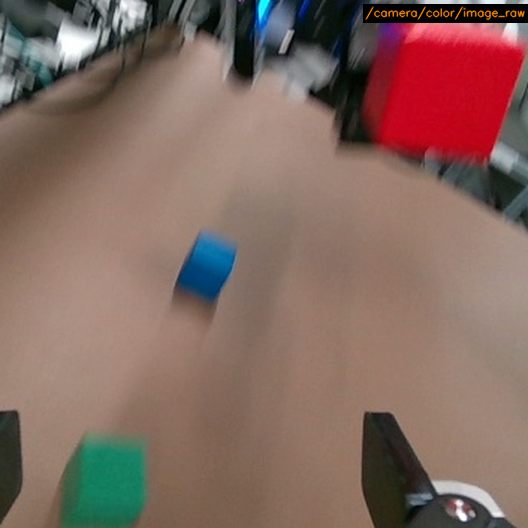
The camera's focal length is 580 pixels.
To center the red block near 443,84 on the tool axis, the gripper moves 4.4 in to the right and 4.3 in up.
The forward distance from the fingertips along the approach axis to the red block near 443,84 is 4.7 in.
